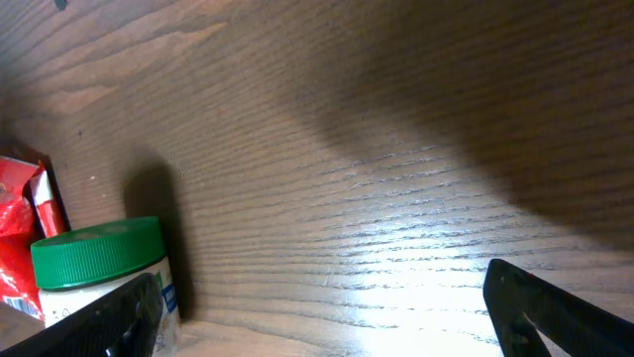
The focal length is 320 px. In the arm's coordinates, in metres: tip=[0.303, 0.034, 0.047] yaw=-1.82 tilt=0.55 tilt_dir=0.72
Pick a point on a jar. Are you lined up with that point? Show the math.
Jar: pixel (95, 257)
Spot straight below the gripper: (374, 237)
Offset right in the picture ≈ -0.135 m
Offset up in the picture ≈ -0.017 m
Picture right, in the arm's axes = (cos(yaw), sin(yaw)) = (cos(-1.82), sin(-1.82)) = (-0.247, -0.969)
Picture up, in the arm's axes = (-sin(yaw), cos(yaw)) = (0.969, -0.247)
Move = offset right × picture right + offset up × picture up = -0.135 × (-0.247, -0.969) + (-0.017) × (0.969, -0.247) = (0.017, 0.135) m
New position = tip + move = (0.303, 0.034) + (0.017, 0.135) = (0.320, 0.169) m
Distance to move = √(0.017² + 0.135²) = 0.136 m
Lined up (within 0.02 m)? 0.136 ≥ 0.02, so no
